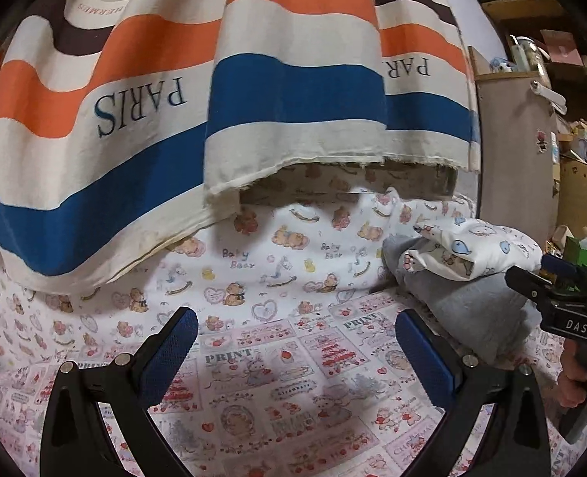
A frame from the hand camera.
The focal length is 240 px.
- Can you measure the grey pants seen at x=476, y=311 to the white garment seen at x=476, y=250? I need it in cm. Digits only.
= 6.9
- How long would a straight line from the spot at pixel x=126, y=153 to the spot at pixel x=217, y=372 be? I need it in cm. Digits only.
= 22.5
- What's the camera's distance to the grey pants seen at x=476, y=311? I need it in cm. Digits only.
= 19.2
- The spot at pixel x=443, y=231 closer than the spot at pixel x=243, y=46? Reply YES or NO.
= NO
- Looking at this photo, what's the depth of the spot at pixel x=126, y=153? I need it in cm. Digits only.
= 16.0
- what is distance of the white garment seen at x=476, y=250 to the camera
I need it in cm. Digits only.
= 19.0
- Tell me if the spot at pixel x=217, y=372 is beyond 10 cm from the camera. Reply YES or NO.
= YES
